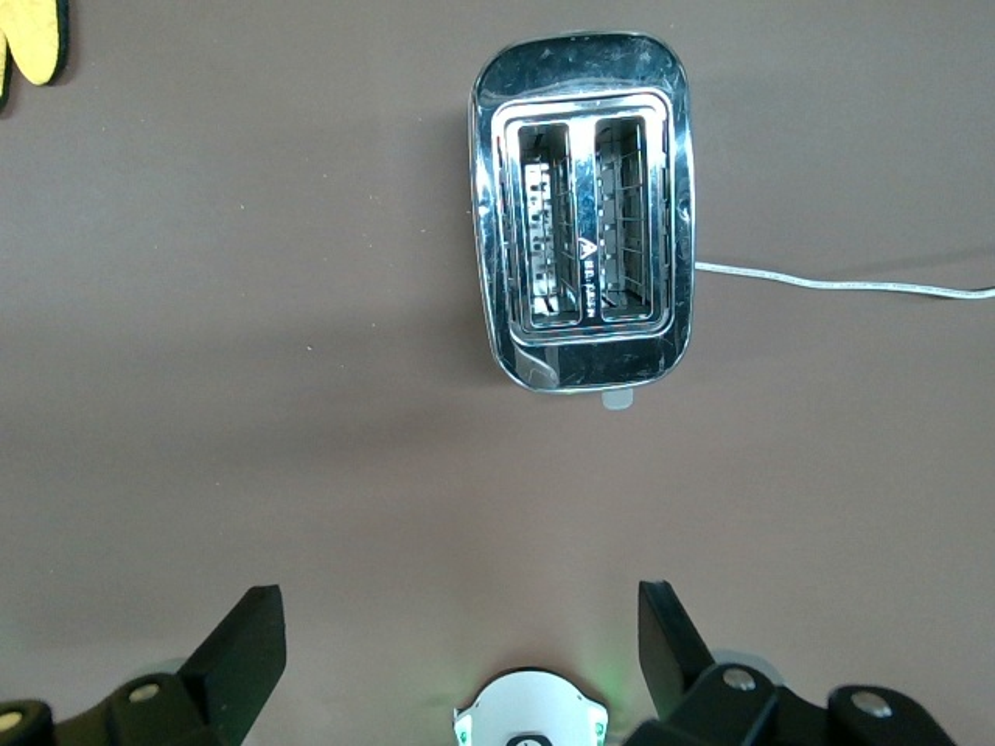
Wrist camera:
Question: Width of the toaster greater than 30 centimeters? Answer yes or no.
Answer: no

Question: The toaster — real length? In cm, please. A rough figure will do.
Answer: 24 centimeters

